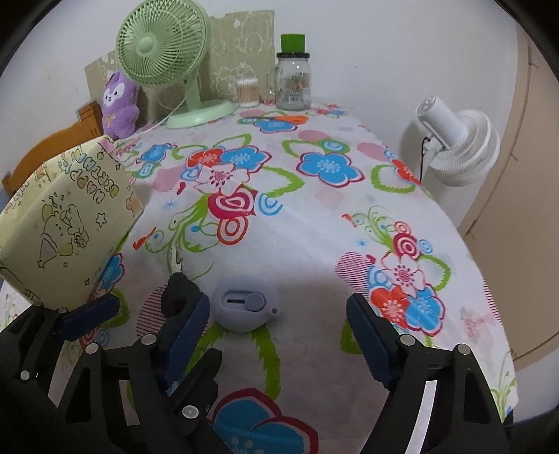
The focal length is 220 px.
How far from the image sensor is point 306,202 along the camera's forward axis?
202 mm

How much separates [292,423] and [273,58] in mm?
672

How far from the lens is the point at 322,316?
129mm

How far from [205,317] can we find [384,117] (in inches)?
28.99

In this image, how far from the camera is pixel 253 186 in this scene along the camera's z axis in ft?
0.727

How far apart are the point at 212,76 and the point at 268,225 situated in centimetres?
53.3

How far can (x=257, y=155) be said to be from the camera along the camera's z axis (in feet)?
0.885

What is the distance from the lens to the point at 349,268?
6.02 inches

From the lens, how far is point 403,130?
0.585 metres

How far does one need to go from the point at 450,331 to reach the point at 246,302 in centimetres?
15.1

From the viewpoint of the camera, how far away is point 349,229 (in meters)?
0.178

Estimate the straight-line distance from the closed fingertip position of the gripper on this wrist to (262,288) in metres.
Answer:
0.012

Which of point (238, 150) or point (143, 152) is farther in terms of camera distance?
point (143, 152)

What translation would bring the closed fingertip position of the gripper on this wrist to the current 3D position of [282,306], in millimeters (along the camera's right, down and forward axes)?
(2, 7, 6)

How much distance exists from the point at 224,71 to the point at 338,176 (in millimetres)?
481

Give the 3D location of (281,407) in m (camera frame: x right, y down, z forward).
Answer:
(0.002, 0.093, 0.092)

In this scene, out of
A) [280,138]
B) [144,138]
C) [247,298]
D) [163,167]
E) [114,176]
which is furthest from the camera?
[144,138]

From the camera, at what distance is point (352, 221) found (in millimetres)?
185

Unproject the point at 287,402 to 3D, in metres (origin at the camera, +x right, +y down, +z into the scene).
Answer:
(0.005, 0.091, 0.095)

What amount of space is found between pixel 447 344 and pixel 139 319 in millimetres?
224

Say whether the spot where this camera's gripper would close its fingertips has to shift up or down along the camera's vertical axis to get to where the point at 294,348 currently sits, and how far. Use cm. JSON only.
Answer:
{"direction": "down", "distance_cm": 2.9}

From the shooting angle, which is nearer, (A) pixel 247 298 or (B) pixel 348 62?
(A) pixel 247 298

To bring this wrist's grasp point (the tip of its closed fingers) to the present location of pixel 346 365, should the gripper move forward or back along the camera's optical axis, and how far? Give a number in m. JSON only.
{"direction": "back", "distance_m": 0.022}

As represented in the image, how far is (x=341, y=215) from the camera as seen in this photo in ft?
0.622

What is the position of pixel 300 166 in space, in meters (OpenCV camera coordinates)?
(0.027, -0.087, 0.247)

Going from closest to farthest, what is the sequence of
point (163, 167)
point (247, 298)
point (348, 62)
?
point (247, 298)
point (163, 167)
point (348, 62)

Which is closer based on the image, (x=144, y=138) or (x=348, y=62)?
(x=144, y=138)
